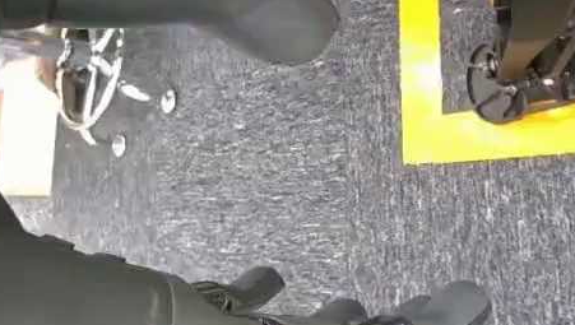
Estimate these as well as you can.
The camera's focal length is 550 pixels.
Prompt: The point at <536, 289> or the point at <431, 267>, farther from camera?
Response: the point at <431, 267>

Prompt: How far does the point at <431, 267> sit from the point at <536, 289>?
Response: Best guess: 0.13m.

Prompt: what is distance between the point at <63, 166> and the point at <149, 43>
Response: I'd say 0.40m.

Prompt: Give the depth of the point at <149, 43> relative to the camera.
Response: 1.10m, roughly.

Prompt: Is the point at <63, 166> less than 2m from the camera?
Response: Yes

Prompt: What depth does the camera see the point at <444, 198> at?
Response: I'd estimate 0.66m.

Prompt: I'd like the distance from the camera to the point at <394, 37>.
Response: 0.73m, roughly.

